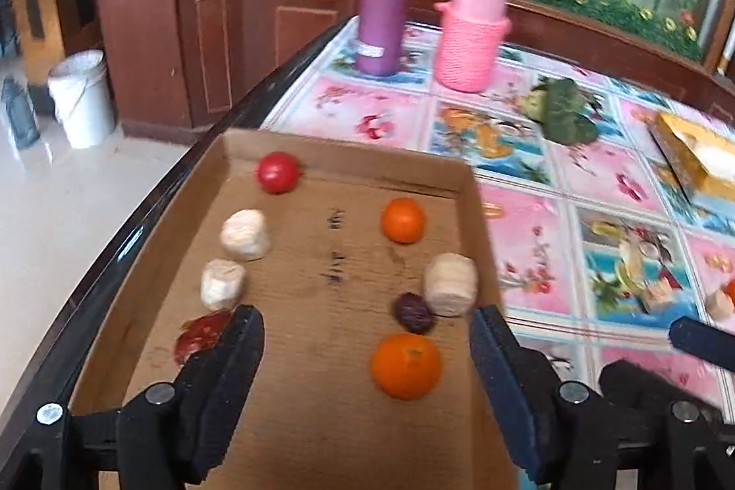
Q: Who's farther from the camera here, the orange at x=408, y=363 or the red tomato at x=279, y=170?
A: red tomato
Q: Would a 0.72 inches slot accommodate the red tomato at x=279, y=170 widthwise? True or false?
A: False
